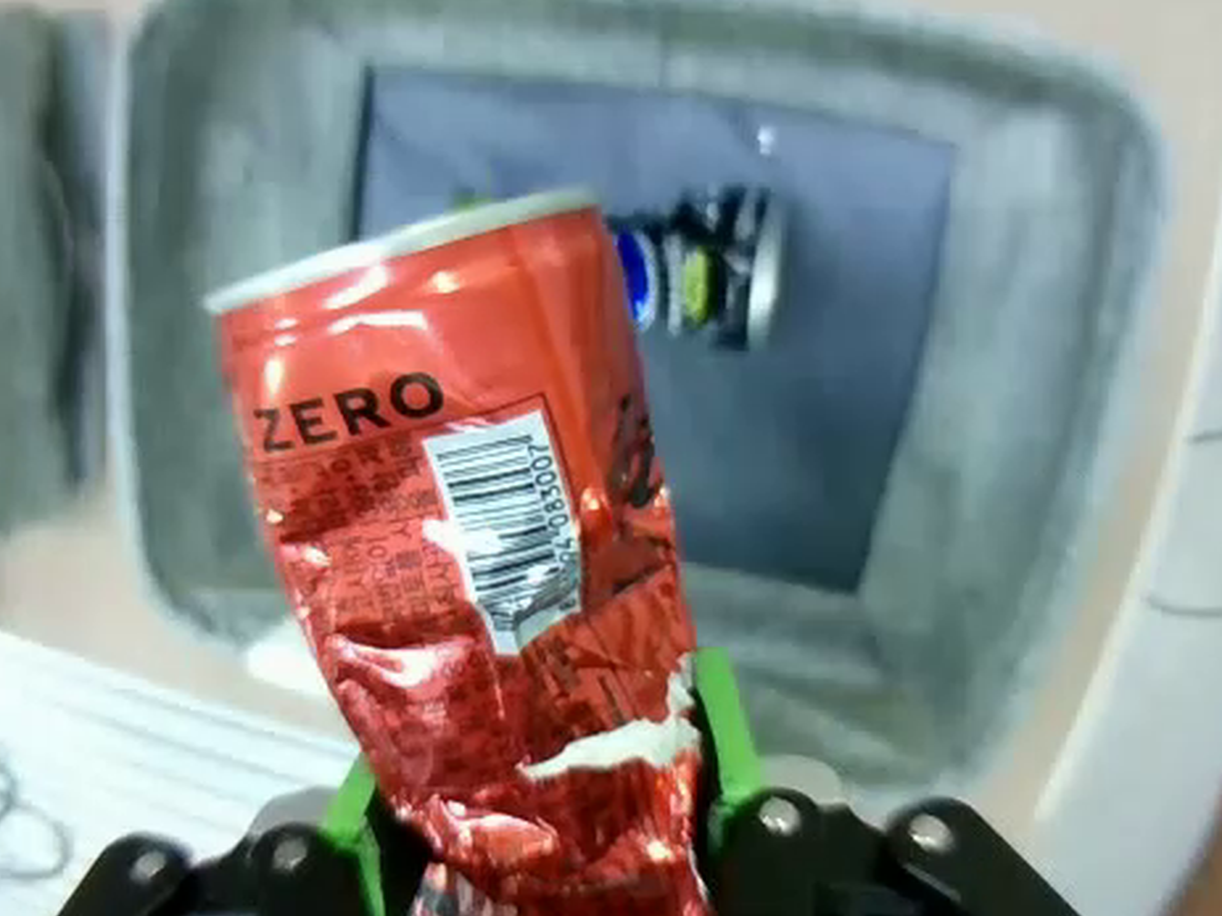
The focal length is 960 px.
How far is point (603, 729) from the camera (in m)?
0.109
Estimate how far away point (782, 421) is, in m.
0.322
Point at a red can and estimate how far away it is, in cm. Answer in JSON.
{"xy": [436, 386], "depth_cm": 9.7}
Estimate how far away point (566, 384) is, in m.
0.100
